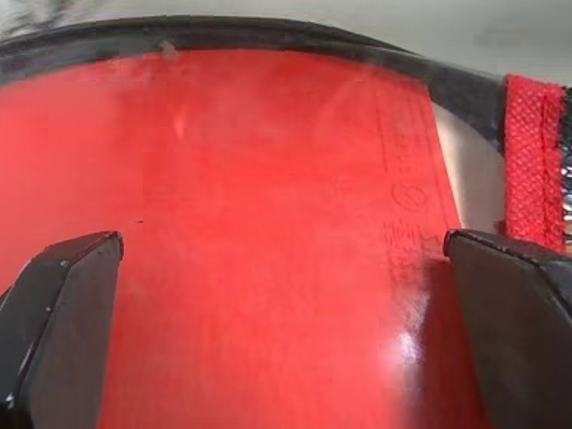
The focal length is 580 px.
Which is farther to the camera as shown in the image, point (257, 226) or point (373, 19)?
point (373, 19)

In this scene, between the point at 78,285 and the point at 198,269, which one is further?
the point at 198,269

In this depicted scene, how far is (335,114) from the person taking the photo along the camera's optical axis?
13.8 cm

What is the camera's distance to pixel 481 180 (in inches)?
5.14

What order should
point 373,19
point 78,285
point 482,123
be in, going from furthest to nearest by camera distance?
point 373,19 > point 482,123 > point 78,285

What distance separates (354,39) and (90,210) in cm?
8.2

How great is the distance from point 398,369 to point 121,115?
3.27 inches

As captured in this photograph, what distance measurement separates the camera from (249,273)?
0.361ft

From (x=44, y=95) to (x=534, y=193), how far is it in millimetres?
112

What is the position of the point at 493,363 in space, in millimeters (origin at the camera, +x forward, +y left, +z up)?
(88, -30, -22)

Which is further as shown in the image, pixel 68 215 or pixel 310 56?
pixel 310 56

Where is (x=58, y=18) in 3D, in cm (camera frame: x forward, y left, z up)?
(17.2, 6.9, 6.0)

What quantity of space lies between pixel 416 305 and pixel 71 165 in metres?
0.08

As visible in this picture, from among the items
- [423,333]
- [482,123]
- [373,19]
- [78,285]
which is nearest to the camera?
[78,285]

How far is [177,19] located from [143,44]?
0.039ft

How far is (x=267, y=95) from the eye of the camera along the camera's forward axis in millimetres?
141

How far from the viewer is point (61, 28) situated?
5.76 inches

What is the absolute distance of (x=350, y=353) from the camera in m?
0.10

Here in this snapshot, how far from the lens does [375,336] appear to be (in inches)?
4.05

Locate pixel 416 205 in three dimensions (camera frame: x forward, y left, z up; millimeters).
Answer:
(121, -26, 2)

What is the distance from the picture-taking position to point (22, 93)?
0.14 meters

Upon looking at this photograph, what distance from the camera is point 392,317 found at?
105mm

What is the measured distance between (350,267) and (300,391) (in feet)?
0.09
